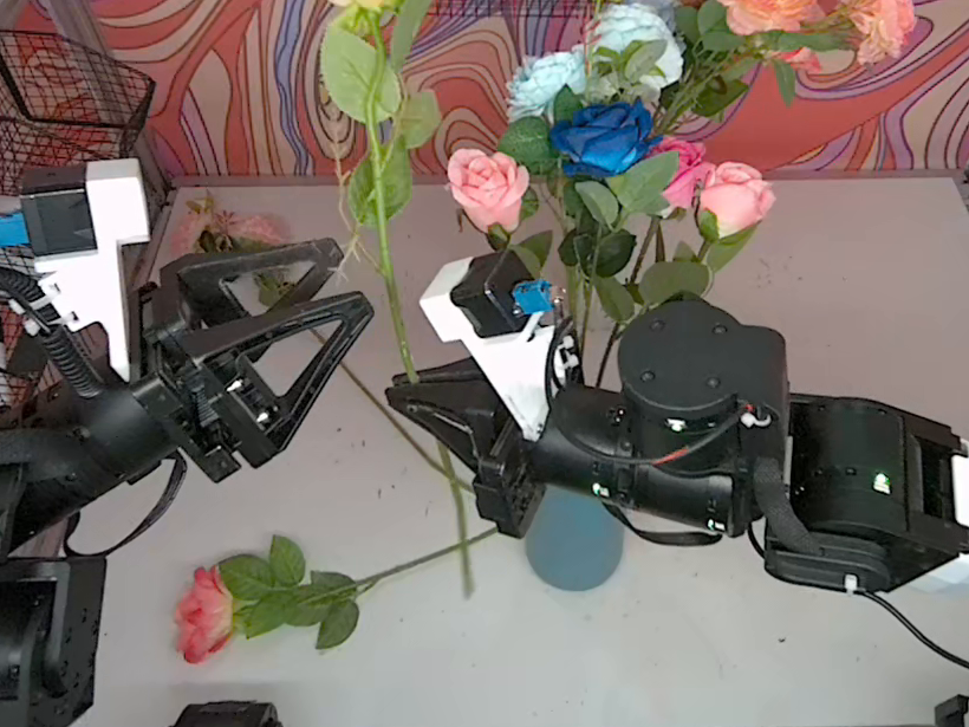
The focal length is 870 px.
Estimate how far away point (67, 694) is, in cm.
38.1
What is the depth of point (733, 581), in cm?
87.2
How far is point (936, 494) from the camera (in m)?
0.393
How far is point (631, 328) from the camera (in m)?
0.382
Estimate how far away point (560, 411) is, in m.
0.442
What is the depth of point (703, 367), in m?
0.360
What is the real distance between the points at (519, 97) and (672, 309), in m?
0.302
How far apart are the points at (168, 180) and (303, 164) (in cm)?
19.8
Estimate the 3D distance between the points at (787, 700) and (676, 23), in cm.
62.1
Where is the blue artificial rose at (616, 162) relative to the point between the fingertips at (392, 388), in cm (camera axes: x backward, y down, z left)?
-8.2, -14.1, -13.8
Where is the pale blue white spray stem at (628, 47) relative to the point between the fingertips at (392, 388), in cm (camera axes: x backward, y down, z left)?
-13.0, -23.1, -15.1
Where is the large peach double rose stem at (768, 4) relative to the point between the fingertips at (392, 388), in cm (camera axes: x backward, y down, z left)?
-16.4, -27.4, -26.4
